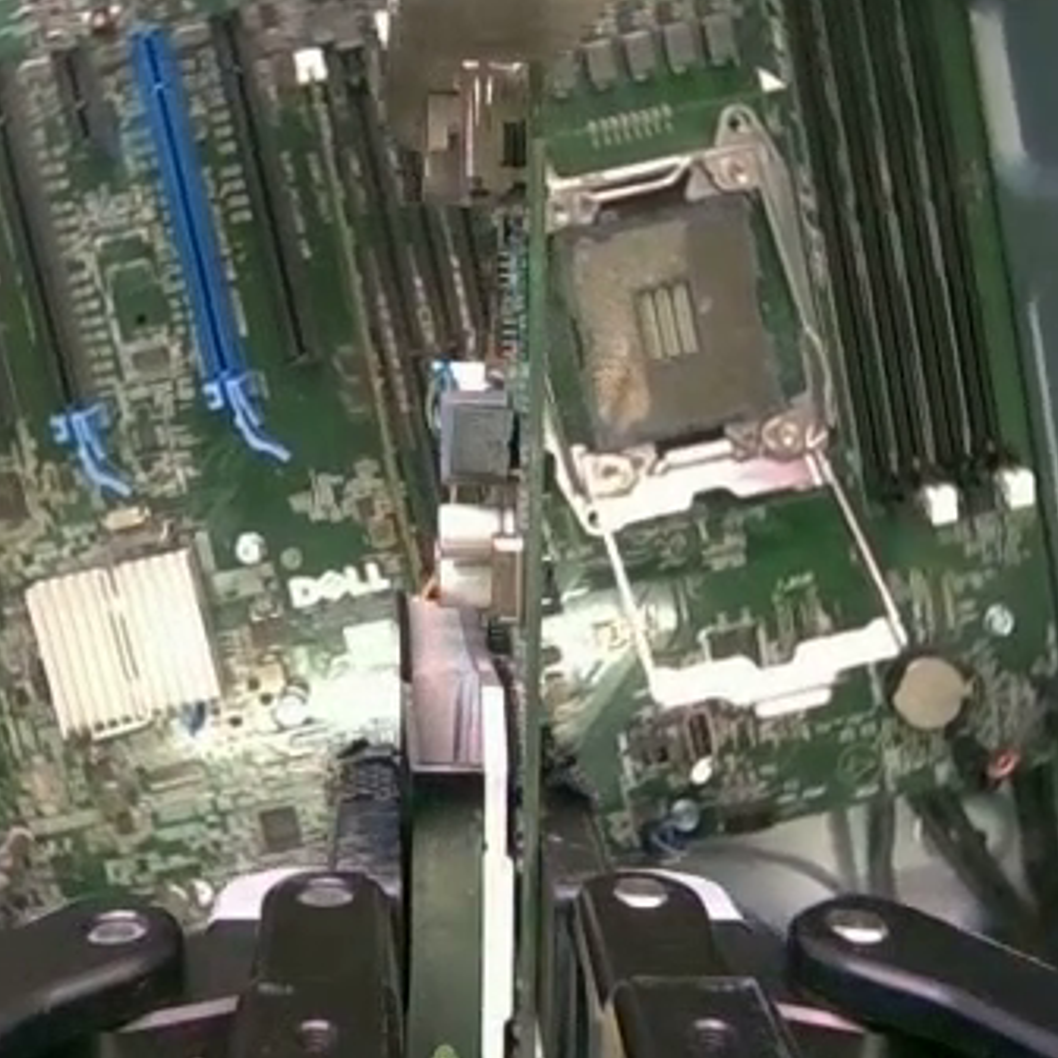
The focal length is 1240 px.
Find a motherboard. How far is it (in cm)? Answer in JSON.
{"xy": [121, 300], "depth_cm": 32.4}
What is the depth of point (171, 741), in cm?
33.7
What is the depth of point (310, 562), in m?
0.333
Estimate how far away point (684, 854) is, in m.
0.343
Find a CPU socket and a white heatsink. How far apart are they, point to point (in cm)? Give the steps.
CPU socket: pixel (688, 354), depth ≈ 32.6 cm
White heatsink: pixel (127, 647), depth ≈ 32.7 cm
Difference in the image plane ≈ 16.6 cm
Depth difference = 32.7 - 32.6 = 0.1 cm
Total distance = √(difference in the image plane² + depth difference²) = √(16.6² + 0.1²) = 16.6 cm
